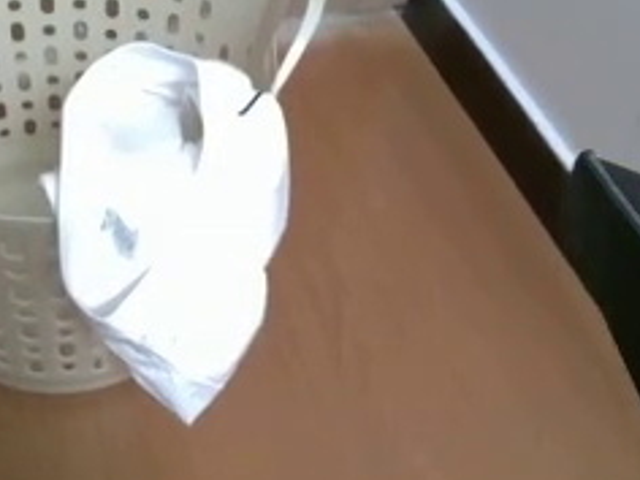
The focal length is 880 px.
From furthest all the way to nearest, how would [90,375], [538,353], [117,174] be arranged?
[538,353], [90,375], [117,174]

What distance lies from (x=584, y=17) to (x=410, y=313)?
0.387 m

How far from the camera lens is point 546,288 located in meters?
1.099

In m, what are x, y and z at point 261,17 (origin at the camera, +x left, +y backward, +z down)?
(0.057, -0.831, -0.210)

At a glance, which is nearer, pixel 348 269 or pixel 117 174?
pixel 117 174

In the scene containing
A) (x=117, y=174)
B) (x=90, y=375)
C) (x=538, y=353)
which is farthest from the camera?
(x=538, y=353)

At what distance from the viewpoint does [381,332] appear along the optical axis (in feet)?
3.336

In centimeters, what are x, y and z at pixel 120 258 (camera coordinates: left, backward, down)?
(13.9, -60.0, 1.3)

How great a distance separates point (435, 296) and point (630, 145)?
267 mm

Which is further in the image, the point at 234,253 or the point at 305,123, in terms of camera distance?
the point at 305,123

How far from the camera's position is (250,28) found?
2.787 ft

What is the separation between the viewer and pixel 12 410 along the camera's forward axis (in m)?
0.868

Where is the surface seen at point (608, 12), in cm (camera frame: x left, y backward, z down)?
(-30.7, -101.2, -24.7)

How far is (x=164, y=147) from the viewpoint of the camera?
0.627 meters

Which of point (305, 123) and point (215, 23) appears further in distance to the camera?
point (305, 123)

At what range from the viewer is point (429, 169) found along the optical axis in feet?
3.924

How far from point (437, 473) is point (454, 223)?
0.343 metres

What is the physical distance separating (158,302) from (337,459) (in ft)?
1.218

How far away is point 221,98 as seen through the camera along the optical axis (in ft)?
2.101

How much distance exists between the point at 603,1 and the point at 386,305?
40.9cm

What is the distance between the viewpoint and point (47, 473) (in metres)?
0.834

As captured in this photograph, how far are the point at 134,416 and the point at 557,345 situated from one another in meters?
0.483

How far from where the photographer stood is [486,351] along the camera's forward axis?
3.371 ft
